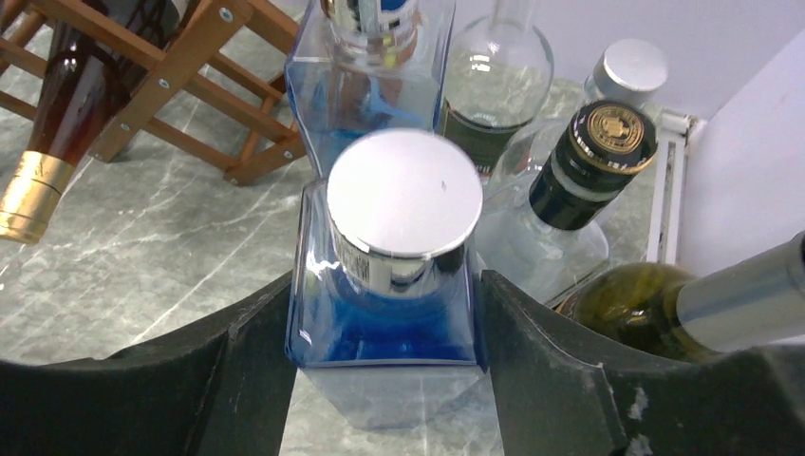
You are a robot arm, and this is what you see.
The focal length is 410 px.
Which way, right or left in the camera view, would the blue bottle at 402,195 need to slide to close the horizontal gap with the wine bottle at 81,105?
left
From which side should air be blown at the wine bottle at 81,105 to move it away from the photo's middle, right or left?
right
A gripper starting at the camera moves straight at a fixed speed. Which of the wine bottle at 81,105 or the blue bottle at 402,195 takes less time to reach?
the blue bottle
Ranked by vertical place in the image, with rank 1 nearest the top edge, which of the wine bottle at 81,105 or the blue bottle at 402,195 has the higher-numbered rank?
the blue bottle
